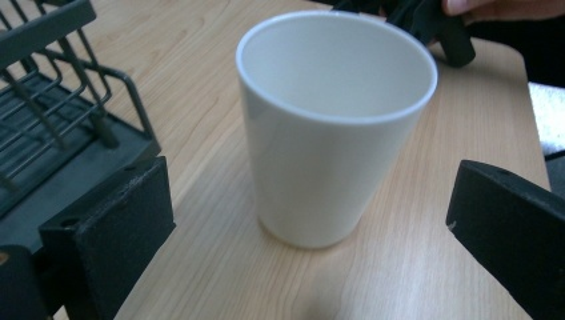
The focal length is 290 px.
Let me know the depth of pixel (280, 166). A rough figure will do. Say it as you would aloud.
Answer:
Eleven centimetres
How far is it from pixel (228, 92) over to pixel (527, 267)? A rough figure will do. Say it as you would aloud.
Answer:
Twenty-three centimetres
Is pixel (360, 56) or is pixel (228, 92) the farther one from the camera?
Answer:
Pixel (228, 92)
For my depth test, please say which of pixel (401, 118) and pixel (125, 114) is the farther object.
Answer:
Pixel (125, 114)
